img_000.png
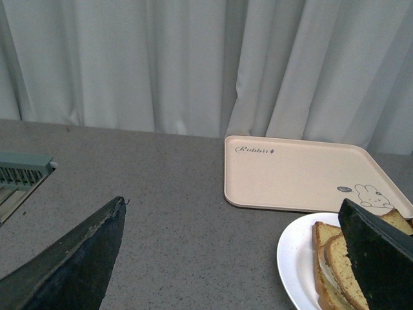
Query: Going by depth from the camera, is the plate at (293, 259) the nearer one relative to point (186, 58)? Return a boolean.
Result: True
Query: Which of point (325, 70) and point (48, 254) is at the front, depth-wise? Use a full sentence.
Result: Of point (325, 70) and point (48, 254), the one in front from the camera's view is point (48, 254).
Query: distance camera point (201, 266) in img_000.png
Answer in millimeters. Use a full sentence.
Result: Point (201, 266) in img_000.png has a depth from the camera of 378 millimetres.
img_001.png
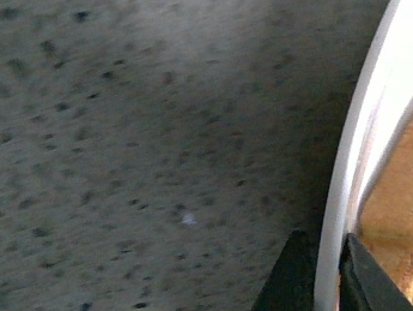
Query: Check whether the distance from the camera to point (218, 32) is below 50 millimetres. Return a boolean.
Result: False
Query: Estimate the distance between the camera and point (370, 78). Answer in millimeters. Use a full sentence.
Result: The estimated depth of point (370, 78) from the camera is 86 millimetres.
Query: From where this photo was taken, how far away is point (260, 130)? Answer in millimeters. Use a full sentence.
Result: The range from the camera to point (260, 130) is 108 millimetres.
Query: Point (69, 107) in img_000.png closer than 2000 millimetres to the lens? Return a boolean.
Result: True
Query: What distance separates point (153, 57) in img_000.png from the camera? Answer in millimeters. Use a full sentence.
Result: The estimated depth of point (153, 57) in img_000.png from the camera is 611 millimetres.
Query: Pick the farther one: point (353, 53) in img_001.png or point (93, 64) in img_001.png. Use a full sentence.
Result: Between point (353, 53) in img_001.png and point (93, 64) in img_001.png, the more distant from the lens is point (353, 53) in img_001.png.
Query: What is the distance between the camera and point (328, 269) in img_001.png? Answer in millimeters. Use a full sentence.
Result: The photo places point (328, 269) in img_001.png at a depth of 85 millimetres.
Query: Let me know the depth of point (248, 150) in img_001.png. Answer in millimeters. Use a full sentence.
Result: Point (248, 150) in img_001.png appears at a camera distance of 107 millimetres.
